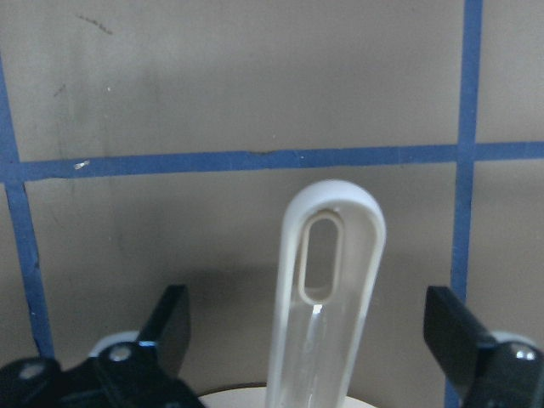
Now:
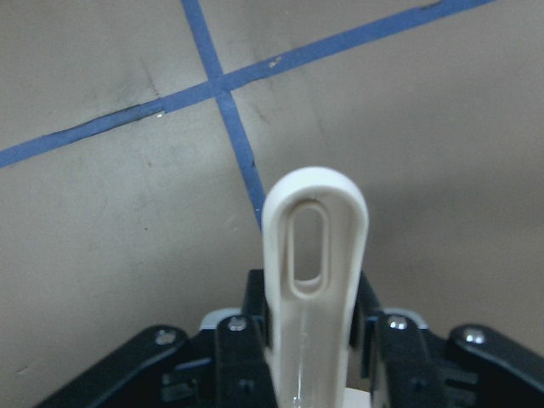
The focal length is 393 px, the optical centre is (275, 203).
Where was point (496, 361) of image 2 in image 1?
on the gripper
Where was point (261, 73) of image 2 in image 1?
[63, 172]
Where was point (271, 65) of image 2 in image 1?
[77, 166]
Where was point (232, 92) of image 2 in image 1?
[26, 184]
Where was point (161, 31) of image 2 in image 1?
out of view
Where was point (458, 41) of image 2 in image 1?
[278, 195]
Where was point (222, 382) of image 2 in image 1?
on the gripper
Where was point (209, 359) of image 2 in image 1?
on the gripper
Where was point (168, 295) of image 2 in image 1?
out of view
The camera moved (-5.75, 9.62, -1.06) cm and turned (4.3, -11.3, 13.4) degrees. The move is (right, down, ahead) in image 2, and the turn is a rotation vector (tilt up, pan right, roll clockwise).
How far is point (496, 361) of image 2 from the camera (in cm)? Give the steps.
Same point in image 1: it moves with the camera, so can't triangulate
Estimated depth ~ 9.5 cm
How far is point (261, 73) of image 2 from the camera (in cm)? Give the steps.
Same point in image 1: (63, 172)
Lens distortion: small
With the camera's turn undone = (63, 172) rotated by (-4.3, 11.3, -13.4) degrees = (156, 240)
Disparity in y = 240 - 73 = 167 px
Pixels from centre = 240 - 203 = 37 px
Depth = (focal length * move down - pixels from centre * move ahead) / disparity = (393 * 9.62 - 37 * (-1.06)) / 167 = (3780.66 - (-39.22)) / 167 = 3819.88 / 167 = 22.9 cm
